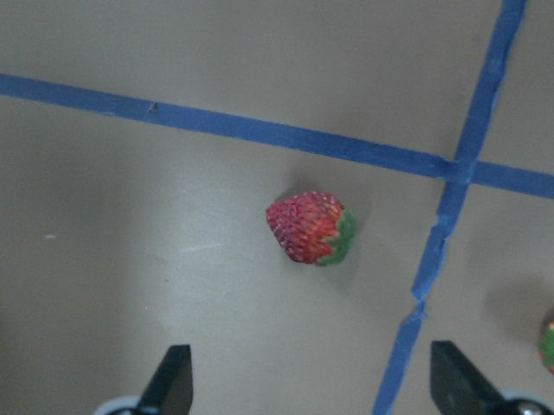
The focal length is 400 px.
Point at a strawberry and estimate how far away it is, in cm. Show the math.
Pixel: (312, 226)
Edge pixels: (279, 241), (353, 217)
Size in pixels = √((353 - 279)² + (241 - 217)²) = 78 px
Physical size ≈ 3.2 cm
Depth = focal length × physical size / size in pixels = 400 × 3.2 / 78 = 16.4 cm
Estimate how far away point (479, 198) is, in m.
0.172
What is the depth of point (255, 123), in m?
0.176
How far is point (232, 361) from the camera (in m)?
0.213
